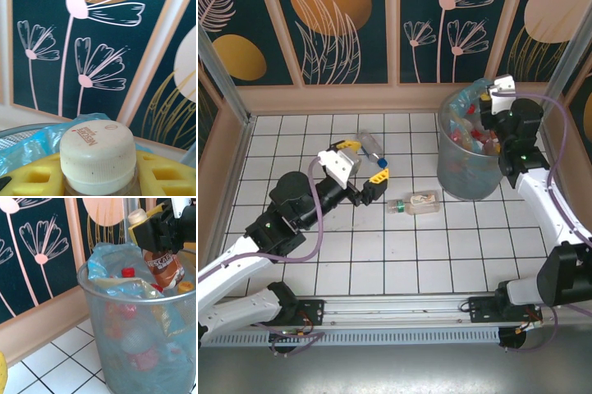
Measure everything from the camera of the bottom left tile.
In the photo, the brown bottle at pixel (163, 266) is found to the right of the gripper.
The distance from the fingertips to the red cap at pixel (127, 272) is 17.6 in.
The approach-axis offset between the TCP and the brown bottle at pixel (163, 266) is 12.4 in.
